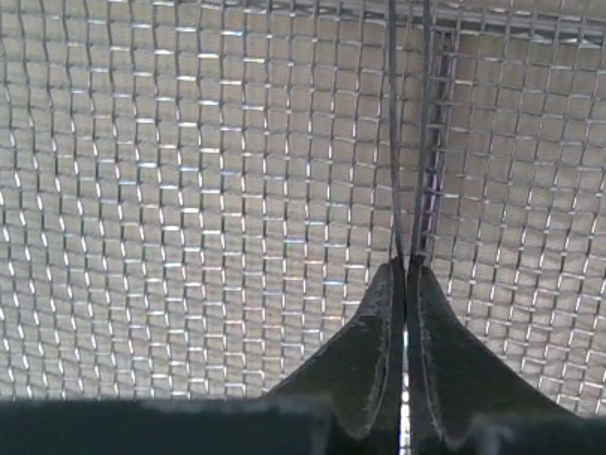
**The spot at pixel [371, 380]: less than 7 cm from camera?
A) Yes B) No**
B

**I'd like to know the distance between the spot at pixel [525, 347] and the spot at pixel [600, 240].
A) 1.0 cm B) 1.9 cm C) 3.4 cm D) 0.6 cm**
C

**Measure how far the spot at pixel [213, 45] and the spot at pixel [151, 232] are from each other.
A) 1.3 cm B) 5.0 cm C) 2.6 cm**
B

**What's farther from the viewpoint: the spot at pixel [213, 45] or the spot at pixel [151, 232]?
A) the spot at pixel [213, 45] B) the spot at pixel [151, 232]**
B

